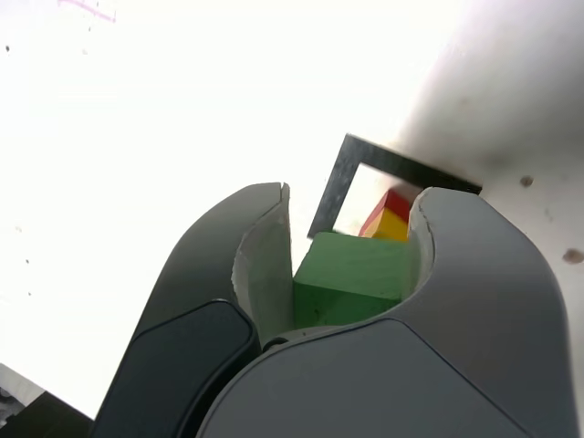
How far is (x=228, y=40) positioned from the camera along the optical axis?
276 millimetres

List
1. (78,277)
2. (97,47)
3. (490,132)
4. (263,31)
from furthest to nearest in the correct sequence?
(78,277)
(97,47)
(263,31)
(490,132)

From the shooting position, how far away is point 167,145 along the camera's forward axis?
32.9cm

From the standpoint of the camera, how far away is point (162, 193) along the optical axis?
0.351m

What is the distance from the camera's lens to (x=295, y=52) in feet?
0.862

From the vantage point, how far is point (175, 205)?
1.154 ft

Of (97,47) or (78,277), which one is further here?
(78,277)

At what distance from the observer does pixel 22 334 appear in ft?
1.768

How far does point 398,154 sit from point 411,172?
0.016 meters

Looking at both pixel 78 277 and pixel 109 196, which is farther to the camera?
pixel 78 277

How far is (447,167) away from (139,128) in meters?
0.271

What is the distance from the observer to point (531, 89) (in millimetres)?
225

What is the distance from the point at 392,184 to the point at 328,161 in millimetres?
54

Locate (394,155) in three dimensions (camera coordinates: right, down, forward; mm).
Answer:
(79, -48, 267)

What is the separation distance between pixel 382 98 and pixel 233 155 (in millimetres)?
132

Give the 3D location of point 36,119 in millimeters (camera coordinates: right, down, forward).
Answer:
(-265, -105, 370)

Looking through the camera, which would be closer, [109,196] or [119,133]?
[119,133]

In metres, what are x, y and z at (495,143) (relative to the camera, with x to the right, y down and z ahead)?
(0.141, -0.052, 0.242)

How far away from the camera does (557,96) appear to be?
22.2 cm

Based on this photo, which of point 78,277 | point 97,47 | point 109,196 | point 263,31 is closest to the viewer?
point 263,31

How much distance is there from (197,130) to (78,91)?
0.133 metres

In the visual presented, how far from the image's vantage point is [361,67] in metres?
0.252

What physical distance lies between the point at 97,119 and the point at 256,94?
0.565 feet
